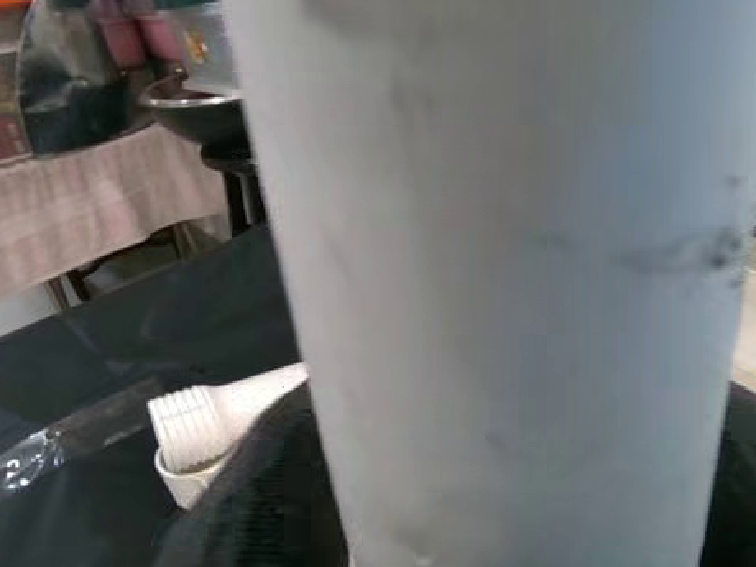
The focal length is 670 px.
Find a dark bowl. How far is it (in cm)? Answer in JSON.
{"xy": [202, 119], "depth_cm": 94.4}
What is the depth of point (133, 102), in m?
1.11
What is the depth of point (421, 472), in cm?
5.6
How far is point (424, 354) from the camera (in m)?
0.06
